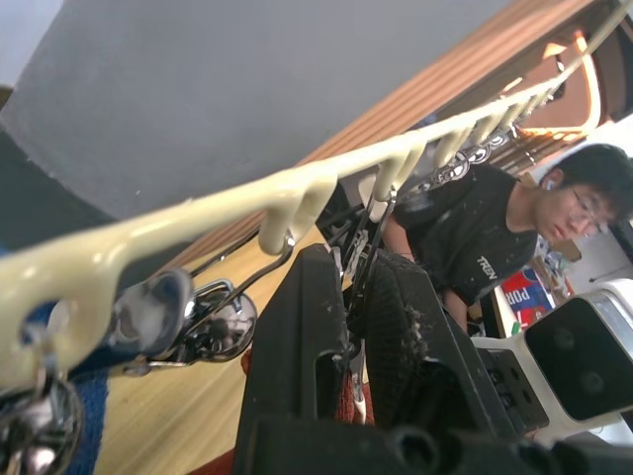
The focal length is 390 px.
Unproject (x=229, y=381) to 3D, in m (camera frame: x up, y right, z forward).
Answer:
(-0.130, -0.079, 0.351)

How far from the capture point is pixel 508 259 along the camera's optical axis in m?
1.04

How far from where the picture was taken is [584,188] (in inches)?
34.28

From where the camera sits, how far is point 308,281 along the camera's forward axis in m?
0.08

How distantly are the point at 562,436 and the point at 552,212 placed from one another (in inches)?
35.16

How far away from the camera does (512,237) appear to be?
40.36 inches

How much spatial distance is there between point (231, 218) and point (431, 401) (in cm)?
4.6

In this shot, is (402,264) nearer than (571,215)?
Yes

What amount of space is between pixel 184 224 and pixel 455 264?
108.8 centimetres

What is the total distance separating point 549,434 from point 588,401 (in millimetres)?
26

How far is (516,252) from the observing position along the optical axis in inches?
40.83

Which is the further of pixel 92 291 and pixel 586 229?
pixel 586 229

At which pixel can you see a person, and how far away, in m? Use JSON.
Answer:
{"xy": [475, 238], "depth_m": 1.046}

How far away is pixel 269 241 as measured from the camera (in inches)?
3.20

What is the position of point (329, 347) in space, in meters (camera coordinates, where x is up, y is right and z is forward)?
(-0.018, 0.002, 0.063)

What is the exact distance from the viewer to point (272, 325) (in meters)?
0.07

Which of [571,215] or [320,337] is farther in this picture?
[571,215]

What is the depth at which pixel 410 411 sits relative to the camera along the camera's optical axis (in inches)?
2.60
